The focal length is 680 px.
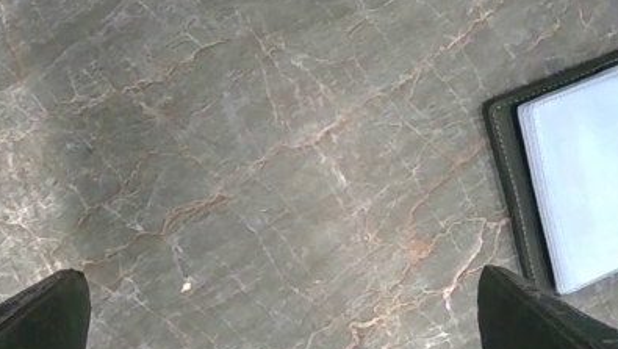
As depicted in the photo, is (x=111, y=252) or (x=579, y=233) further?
(x=579, y=233)

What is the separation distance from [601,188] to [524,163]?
41mm

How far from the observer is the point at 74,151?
0.871 ft

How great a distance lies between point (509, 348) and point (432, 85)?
191 millimetres

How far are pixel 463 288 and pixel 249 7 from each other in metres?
0.16

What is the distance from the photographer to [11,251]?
0.27 m

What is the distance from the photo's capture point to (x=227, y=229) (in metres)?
0.29

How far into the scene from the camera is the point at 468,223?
1.045 feet

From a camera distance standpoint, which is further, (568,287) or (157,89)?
(568,287)

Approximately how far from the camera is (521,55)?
313 mm

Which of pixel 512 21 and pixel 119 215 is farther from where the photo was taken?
pixel 512 21

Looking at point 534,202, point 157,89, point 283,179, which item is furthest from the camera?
point 534,202

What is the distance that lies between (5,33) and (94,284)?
0.10 m

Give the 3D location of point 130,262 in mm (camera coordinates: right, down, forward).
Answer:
(-74, 37, 278)

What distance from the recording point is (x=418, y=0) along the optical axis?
29.5 centimetres

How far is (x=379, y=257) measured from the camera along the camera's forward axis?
30.9 centimetres

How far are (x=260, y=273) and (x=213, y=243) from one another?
0.082 feet

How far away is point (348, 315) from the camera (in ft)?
1.01

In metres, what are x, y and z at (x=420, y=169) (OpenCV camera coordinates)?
(0.050, -0.002, 0.308)

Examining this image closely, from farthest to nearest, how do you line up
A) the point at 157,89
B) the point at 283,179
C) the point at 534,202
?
the point at 534,202 → the point at 283,179 → the point at 157,89

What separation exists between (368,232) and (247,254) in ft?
0.18

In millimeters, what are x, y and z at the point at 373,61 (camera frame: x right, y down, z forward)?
(27, -48, 294)

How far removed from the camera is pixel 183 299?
0.942 feet
